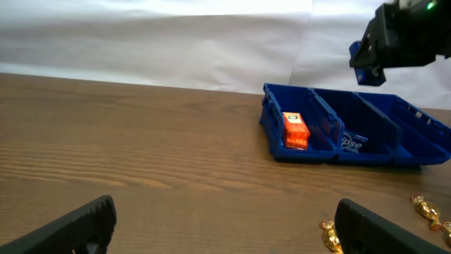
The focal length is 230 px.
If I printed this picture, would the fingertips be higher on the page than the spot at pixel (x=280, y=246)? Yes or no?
Yes.

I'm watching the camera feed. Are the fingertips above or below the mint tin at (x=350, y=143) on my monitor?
Below.

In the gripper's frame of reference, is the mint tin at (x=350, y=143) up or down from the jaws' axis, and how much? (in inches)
down by 5.5

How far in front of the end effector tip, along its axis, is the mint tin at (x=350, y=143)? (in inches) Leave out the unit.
12.0

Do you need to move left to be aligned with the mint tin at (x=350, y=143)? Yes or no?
No.

